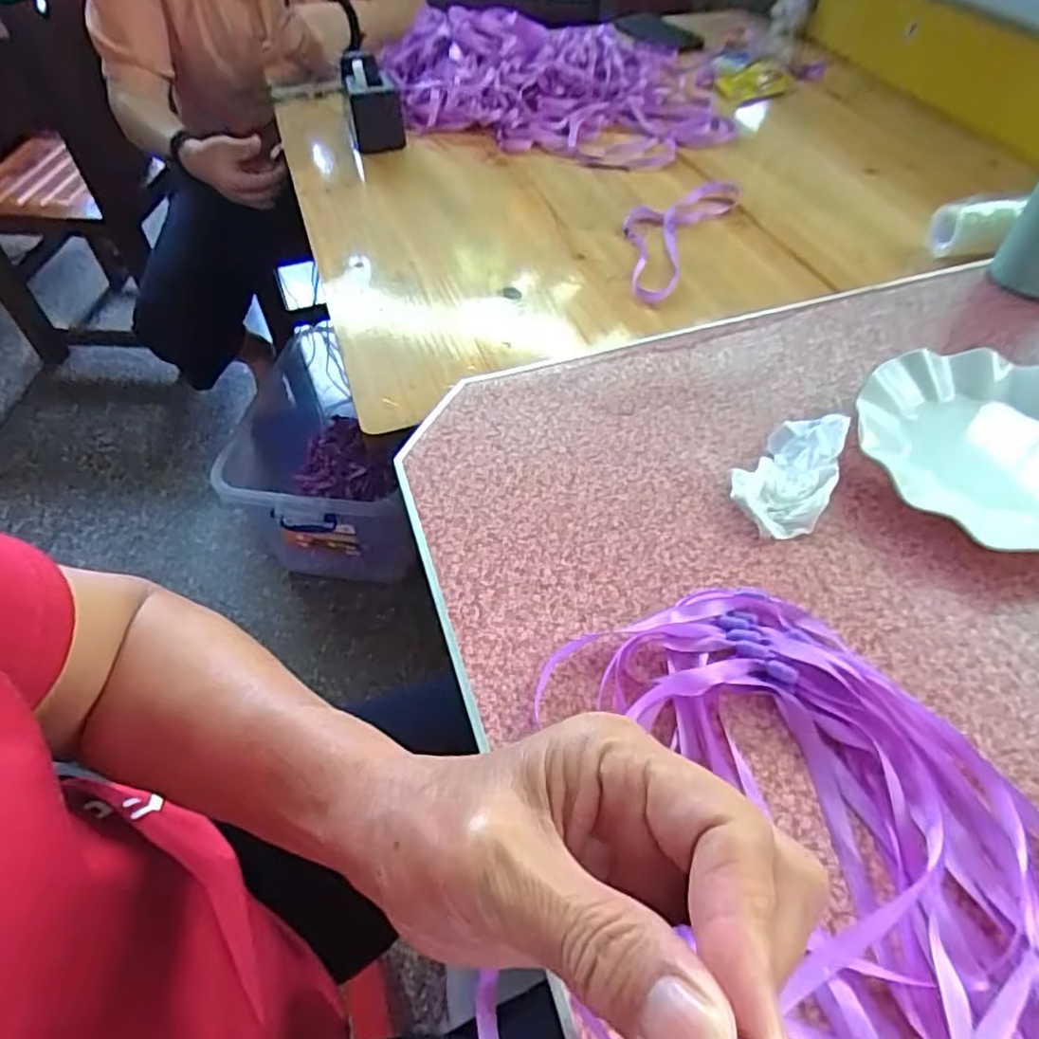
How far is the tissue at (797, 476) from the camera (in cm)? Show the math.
Endpoints: (789, 420), (789, 539)
Real span: about 7.9 cm
Span in the image = 539 - 420 = 119 px
Focal length: about 650 px
Distance from the camera = focal length * real span / span in the image = 650 * 7.9 / 119 = 43.2 cm
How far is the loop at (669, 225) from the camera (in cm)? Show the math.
Endpoints: (728, 183), (641, 302)
Real span: about 15.8 cm
Span in the image = sqrt((728 - 641)^2 + (302 - 183)^2) = 147 px
Distance from the camera = focal length * real span / span in the image = 650 * 15.8 / 147 = 69.9 cm
